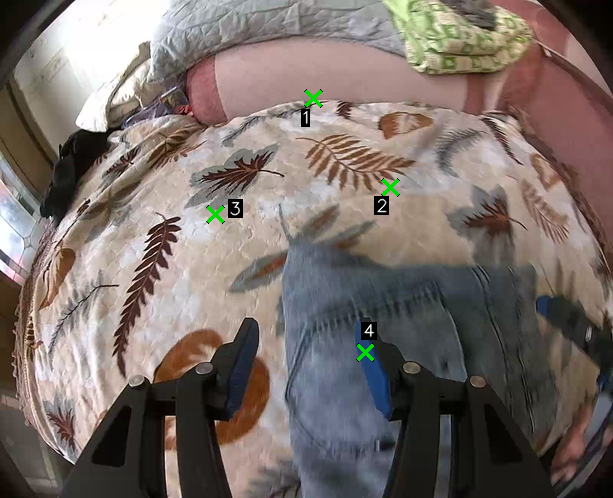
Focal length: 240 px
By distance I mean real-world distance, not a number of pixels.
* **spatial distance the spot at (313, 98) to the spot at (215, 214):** 14.7 inches
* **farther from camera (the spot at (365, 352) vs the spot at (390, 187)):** the spot at (390, 187)
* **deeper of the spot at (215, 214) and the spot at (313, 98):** the spot at (313, 98)
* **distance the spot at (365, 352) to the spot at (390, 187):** 9.9 inches
